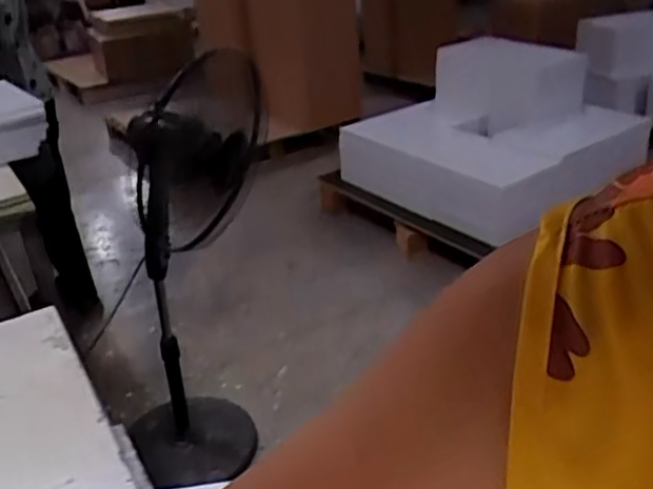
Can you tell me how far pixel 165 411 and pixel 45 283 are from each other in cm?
66.1

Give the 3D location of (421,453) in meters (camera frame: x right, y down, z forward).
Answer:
(0.033, 0.073, 0.234)

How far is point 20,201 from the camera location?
4.802 feet

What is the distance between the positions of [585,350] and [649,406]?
0.073 feet

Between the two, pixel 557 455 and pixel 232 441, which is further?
pixel 232 441

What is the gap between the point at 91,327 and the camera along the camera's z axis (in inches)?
96.55

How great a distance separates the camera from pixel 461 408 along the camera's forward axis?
22.8 centimetres

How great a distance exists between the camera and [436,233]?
268.7 centimetres

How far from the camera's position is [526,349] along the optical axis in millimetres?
204

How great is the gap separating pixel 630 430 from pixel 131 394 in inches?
79.54

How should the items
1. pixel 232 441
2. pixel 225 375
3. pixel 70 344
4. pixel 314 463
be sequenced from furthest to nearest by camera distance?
pixel 225 375 > pixel 232 441 > pixel 70 344 > pixel 314 463

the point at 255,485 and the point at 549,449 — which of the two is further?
the point at 255,485

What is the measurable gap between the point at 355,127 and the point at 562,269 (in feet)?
9.116

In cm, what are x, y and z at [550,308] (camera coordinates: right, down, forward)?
(6.8, 1.9, 20.4)

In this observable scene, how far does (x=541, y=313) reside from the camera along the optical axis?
20.4cm

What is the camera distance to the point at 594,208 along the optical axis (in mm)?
210

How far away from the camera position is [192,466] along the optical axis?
1.716 metres

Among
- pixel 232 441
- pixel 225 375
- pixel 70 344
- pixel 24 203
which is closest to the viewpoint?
pixel 70 344

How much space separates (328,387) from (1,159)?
1091mm

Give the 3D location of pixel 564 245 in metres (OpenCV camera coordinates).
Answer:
(0.074, 0.000, 0.209)

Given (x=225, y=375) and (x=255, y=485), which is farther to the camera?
(x=225, y=375)

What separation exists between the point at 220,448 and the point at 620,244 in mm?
1716

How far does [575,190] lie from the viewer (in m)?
2.705
